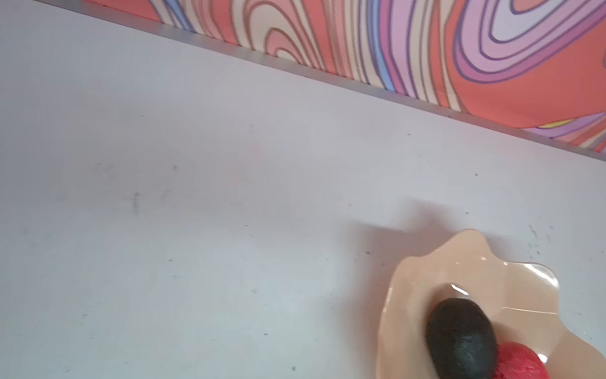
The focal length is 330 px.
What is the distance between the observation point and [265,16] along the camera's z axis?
17.26 inches

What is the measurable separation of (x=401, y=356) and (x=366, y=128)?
0.878ft

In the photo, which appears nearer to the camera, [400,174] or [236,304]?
[236,304]

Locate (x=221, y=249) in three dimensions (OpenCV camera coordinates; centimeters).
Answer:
(-7.9, 5.6, 32.2)

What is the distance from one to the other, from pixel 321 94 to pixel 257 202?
176 mm

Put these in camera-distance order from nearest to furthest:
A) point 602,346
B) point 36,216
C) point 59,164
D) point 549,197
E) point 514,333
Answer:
point 36,216, point 59,164, point 514,333, point 602,346, point 549,197

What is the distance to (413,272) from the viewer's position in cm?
30.4

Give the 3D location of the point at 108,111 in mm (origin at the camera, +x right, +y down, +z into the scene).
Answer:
(-201, -74, 356)

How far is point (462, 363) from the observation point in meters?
0.28

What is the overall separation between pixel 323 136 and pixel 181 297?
0.24m

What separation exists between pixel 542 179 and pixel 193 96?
0.51 metres

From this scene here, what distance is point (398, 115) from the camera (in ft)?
1.55

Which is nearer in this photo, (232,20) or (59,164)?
(59,164)

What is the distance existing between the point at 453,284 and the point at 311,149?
21.5cm

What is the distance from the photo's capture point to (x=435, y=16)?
1.408ft

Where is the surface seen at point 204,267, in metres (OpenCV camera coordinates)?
(-0.093, 0.070, 0.310)

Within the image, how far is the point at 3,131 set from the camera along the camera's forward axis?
1.041ft

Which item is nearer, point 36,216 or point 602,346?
point 36,216

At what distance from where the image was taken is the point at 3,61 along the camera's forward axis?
349 mm

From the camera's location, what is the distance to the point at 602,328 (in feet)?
1.34

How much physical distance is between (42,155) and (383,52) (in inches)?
16.22

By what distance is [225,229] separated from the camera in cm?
33.2

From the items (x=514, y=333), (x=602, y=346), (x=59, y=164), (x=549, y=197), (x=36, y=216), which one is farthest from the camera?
(x=549, y=197)
